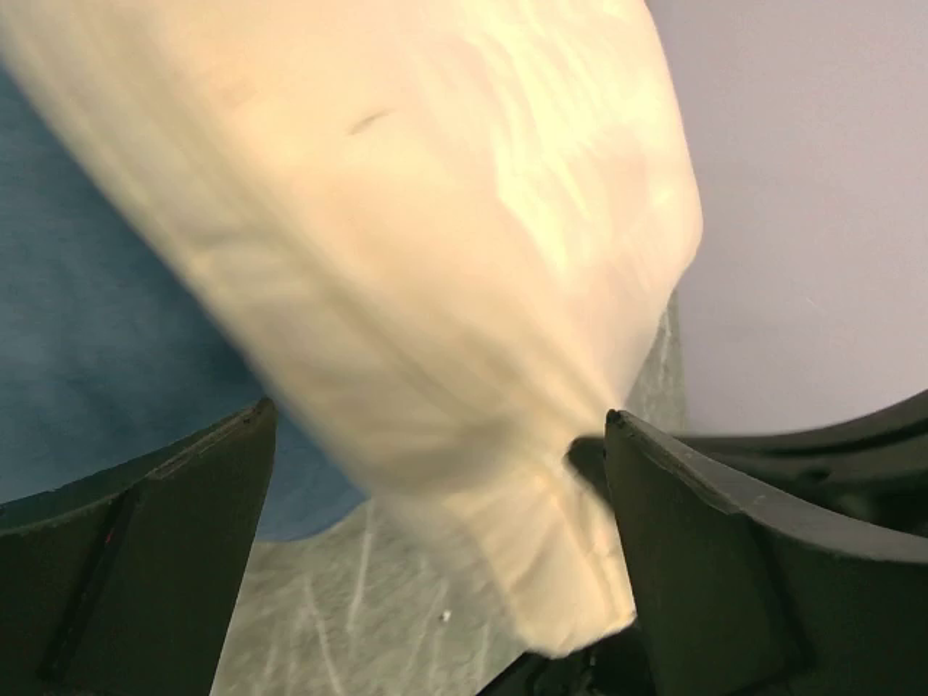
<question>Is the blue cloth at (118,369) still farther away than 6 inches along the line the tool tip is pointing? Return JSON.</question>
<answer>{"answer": false}</answer>
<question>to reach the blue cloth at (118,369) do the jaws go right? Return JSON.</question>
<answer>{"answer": false}</answer>
